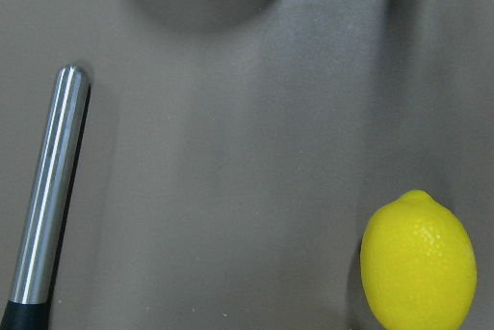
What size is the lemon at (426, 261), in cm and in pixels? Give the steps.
Actual size ≈ 7.2 cm
Opposite edges: (374, 314), (462, 226)
Apparent size = √((462 - 374)² + (314 - 226)²) = 124 px
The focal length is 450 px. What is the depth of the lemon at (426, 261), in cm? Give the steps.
Distance from the camera = focal length × actual size / apparent size = 450 × 7.2 / 124 = 26.1 cm
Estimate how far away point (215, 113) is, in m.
0.335
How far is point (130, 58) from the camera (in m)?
0.350
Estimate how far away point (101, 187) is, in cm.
33.4
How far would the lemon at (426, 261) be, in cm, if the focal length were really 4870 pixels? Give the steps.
Distance from the camera = focal length × actual size / apparent size = 4870 × 7.2 / 124 = 282.8 cm
